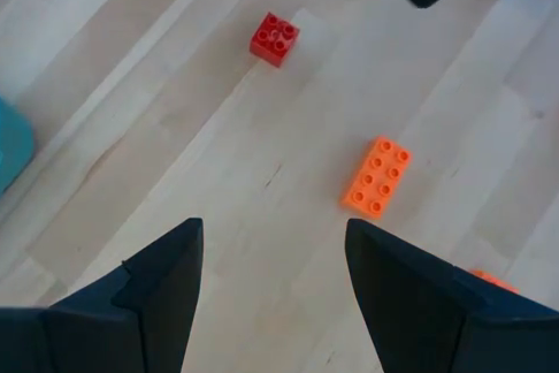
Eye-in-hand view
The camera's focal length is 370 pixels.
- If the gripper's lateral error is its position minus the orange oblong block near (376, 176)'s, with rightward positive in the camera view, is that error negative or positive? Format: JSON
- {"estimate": "negative"}
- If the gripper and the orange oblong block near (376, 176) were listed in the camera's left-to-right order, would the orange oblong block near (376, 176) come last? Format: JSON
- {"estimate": "yes"}
